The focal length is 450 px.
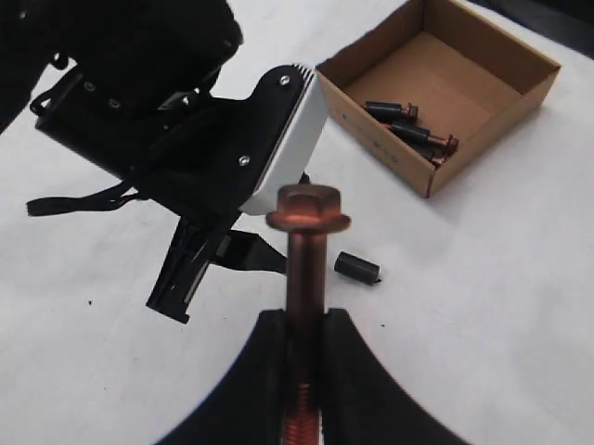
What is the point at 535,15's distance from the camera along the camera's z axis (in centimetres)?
45.7

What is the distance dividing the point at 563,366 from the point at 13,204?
0.50 metres

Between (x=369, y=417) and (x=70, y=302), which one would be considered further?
(x=70, y=302)

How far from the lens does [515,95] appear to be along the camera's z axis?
0.42 metres

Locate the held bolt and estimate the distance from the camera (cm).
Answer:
[303, 269], 9.8 cm

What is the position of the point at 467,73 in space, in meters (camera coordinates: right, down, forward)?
(0.157, -0.122, 0.436)

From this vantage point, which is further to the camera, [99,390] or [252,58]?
[252,58]

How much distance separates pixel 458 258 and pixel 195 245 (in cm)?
23.9

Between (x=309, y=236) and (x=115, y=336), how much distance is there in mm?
341

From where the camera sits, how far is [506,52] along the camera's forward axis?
15.82 inches

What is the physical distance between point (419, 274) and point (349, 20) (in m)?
0.28

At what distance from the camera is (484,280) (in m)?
0.36

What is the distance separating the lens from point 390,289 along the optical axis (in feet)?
1.20

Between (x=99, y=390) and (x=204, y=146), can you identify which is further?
(x=99, y=390)

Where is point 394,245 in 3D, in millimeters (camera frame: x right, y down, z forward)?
(78, 36, 381)

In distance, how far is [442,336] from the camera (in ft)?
1.14

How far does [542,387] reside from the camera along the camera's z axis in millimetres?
325

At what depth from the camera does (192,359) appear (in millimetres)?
365
